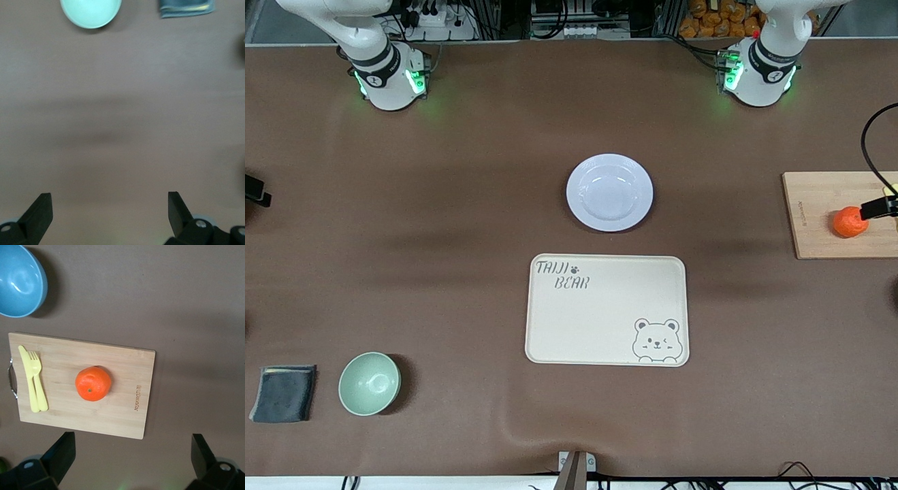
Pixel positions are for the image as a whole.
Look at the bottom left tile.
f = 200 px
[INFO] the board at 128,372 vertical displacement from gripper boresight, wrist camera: 29 mm up
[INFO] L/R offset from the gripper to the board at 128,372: 29 mm left
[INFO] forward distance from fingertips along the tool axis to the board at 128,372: 293 mm
